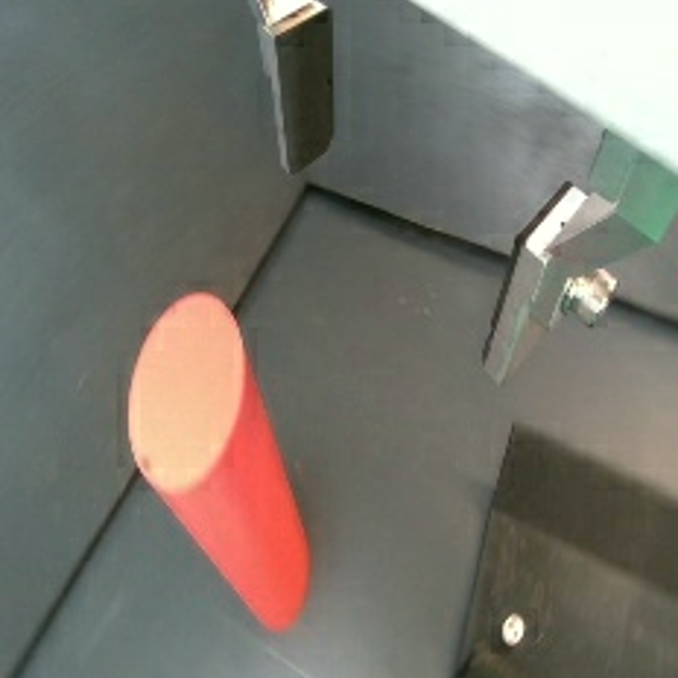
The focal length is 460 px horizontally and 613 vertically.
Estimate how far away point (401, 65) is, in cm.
36.3
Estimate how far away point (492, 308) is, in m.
0.340
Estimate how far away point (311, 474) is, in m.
0.287
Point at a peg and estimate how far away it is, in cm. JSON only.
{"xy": [217, 466], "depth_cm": 13.1}
